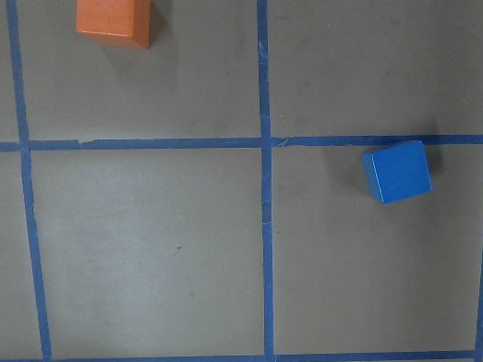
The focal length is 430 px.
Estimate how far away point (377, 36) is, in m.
0.427
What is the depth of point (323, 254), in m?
0.464
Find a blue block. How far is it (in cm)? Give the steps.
Pixel: (397, 170)
Edges: (391, 146), (403, 198)
Size in the image = √((403 − 391)² + (198 − 146)²) = 53 px
Actual size ≈ 5.0 cm
Depth = focal length × actual size / size in the image = 430 × 5.0 / 53 = 40.6 cm
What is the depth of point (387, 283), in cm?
47.1
